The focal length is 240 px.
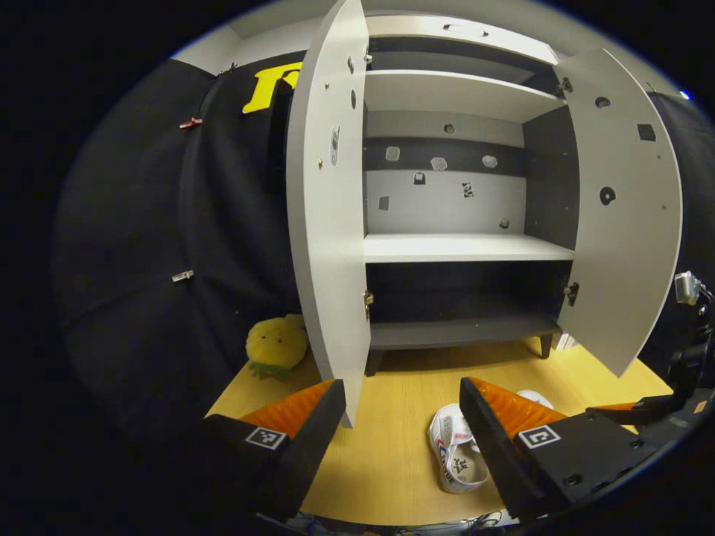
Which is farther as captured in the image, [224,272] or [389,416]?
[224,272]

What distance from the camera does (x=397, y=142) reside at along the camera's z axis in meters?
0.578

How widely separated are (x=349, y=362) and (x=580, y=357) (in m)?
0.631

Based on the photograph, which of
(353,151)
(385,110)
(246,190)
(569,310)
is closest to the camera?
(353,151)

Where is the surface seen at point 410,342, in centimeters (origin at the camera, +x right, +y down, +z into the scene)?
(10.3, 17.2, 44.8)

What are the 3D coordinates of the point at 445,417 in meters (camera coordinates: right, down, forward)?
(0.142, 0.304, 0.323)

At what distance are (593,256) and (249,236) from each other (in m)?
1.016

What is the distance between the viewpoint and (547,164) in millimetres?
412

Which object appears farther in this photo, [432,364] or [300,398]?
[432,364]

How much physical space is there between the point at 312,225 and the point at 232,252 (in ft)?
2.663

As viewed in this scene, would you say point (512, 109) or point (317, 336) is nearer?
point (317, 336)

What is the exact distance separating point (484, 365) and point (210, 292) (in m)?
1.013

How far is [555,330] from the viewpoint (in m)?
0.387

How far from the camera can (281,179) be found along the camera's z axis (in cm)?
75.8

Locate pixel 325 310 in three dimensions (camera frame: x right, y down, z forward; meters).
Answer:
(-0.030, 0.042, 0.210)

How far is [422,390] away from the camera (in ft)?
1.456

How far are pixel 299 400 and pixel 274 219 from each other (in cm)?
78.7

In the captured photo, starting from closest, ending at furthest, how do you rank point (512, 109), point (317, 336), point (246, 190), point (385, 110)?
1. point (317, 336)
2. point (512, 109)
3. point (385, 110)
4. point (246, 190)

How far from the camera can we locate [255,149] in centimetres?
72.6

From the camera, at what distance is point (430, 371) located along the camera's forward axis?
0.500 meters

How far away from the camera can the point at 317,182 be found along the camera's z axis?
0.188 m

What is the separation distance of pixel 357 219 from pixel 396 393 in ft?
1.345

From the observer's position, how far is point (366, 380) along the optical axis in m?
0.501
